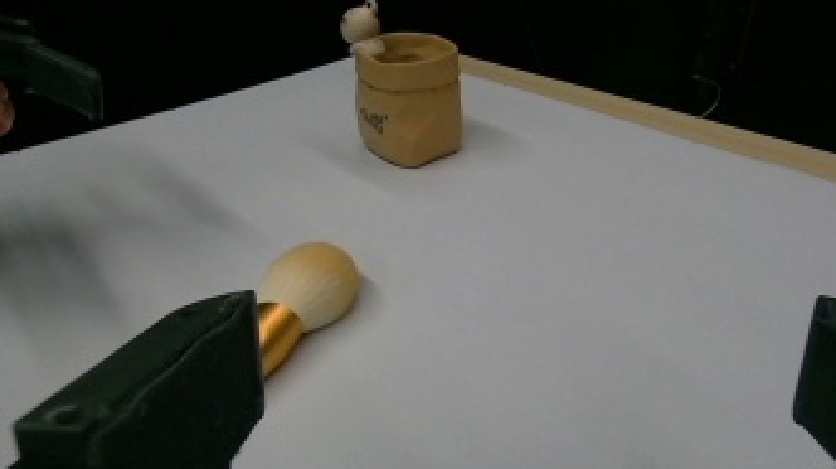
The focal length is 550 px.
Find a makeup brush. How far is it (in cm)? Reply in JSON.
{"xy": [308, 288], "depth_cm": 25.4}
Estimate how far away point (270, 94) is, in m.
0.55
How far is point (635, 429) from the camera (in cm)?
21.5
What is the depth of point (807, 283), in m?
0.28
